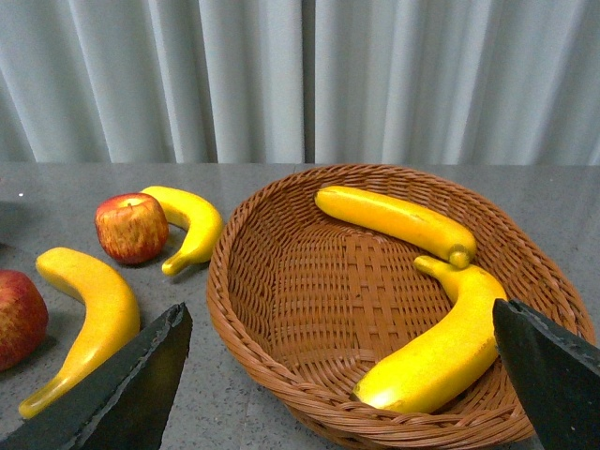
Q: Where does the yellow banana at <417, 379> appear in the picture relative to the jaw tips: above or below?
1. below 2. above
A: 1.
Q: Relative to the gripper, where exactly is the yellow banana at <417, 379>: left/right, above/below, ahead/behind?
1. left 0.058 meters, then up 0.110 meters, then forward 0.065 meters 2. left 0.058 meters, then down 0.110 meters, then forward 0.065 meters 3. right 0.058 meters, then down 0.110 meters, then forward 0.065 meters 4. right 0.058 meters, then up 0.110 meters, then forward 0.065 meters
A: 3.
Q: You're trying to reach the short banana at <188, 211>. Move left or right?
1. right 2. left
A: 2.
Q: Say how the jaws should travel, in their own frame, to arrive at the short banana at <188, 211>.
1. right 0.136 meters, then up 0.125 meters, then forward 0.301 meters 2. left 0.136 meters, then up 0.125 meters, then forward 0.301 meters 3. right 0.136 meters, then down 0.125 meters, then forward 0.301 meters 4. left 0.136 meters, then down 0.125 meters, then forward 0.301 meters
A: 4.
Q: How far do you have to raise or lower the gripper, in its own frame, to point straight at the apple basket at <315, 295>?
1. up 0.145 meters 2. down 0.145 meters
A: 2.
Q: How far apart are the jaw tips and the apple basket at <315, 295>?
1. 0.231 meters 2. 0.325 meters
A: 1.
